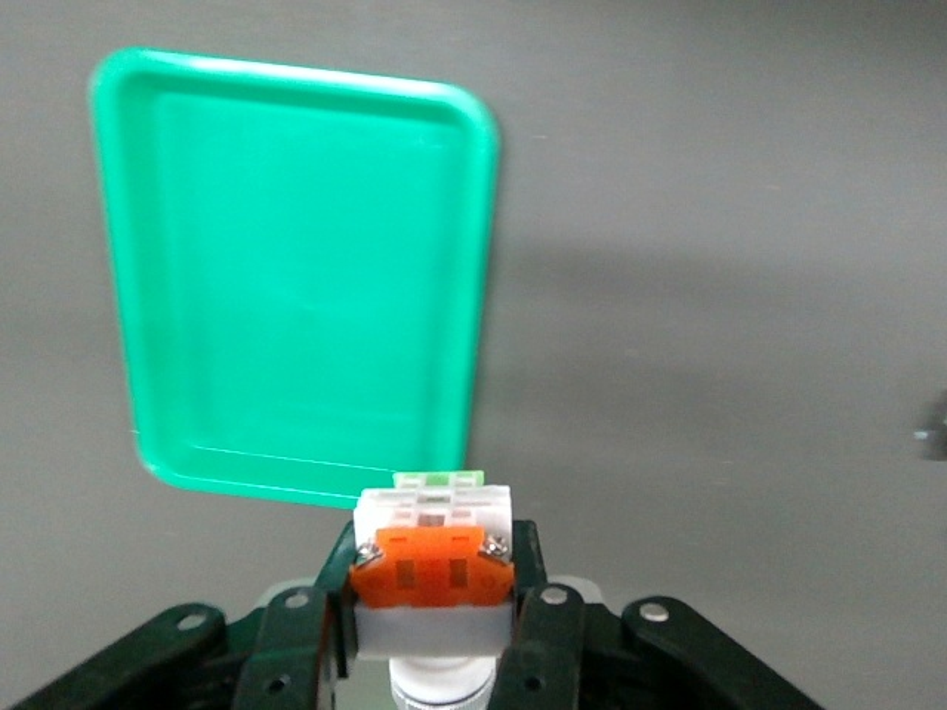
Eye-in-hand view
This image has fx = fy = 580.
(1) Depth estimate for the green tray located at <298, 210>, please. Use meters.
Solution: About 0.42m.
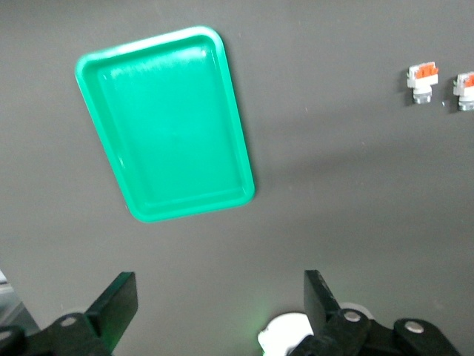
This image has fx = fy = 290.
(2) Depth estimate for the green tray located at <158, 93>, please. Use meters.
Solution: About 0.53m.
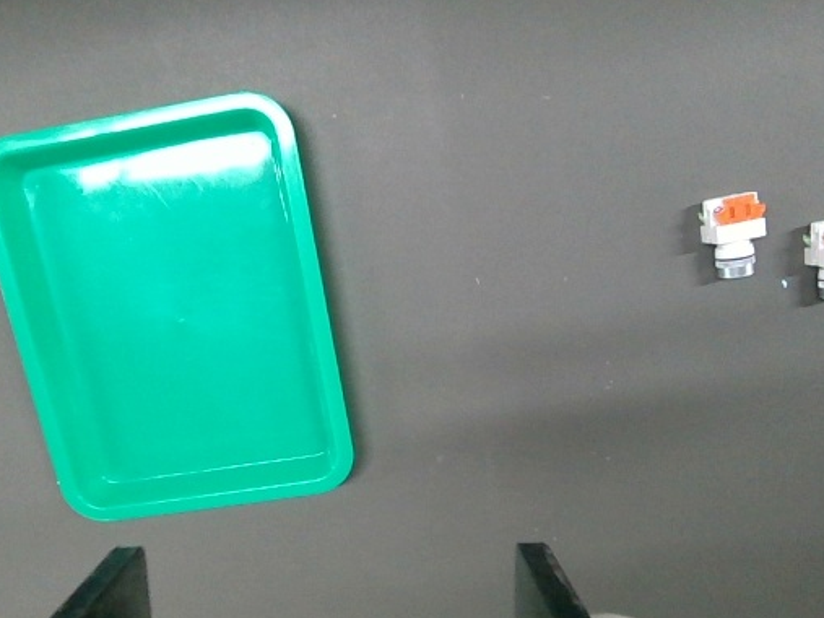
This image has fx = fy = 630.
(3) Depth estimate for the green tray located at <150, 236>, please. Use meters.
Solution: About 0.53m.
